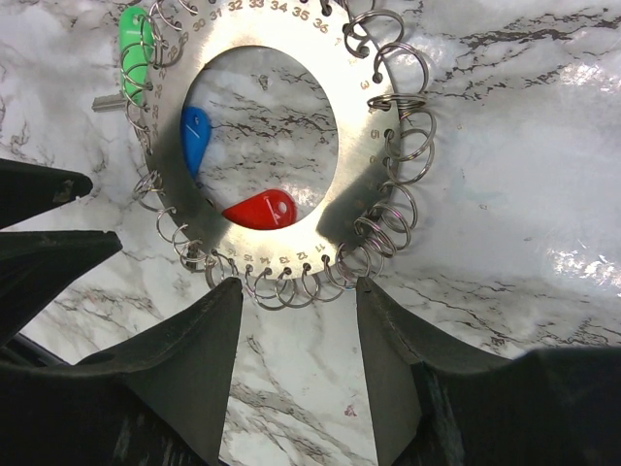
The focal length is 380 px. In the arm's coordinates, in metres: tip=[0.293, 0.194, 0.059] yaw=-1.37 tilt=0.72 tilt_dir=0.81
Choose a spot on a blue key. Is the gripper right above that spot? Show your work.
Blue key: pixel (195, 121)
Where the gripper would land: (338, 253)
Gap right in the picture ≈ -0.080 m
Gap up in the picture ≈ 0.061 m
Picture right, in the arm's axes = (cos(yaw), sin(yaw)) = (cos(-1.37), sin(-1.37)) = (0.199, -0.980)
Picture up, in the arm's axes = (-sin(yaw), cos(yaw)) = (0.980, 0.199)
Move = gap right × picture right + gap up × picture up = -0.080 × (0.199, -0.980) + 0.061 × (0.980, 0.199) = (0.044, 0.091) m
Goal = tip + move = (0.293, 0.194) + (0.044, 0.091) = (0.337, 0.285) m
Distance to move = √(0.044² + 0.091²) = 0.101 m
Lined up (within 0.02 m)? 0.101 ≥ 0.02, so no
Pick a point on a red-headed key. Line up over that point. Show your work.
Red-headed key: pixel (270, 209)
Where the gripper would land: (338, 253)
Gap right in the picture ≈ -0.038 m
Gap up in the picture ≈ 0.018 m
Picture right, in the arm's axes = (cos(yaw), sin(yaw)) = (cos(-1.37), sin(-1.37)) = (0.199, -0.980)
Picture up, in the arm's axes = (-sin(yaw), cos(yaw)) = (0.980, 0.199)
Move = gap right × picture right + gap up × picture up = -0.038 × (0.199, -0.980) + 0.018 × (0.980, 0.199) = (0.010, 0.041) m
Goal = tip + move = (0.293, 0.194) + (0.010, 0.041) = (0.303, 0.235) m
Distance to move = √(0.010² + 0.041²) = 0.042 m
Already lined up (within 0.02 m)? 0.042 ≥ 0.02, so no
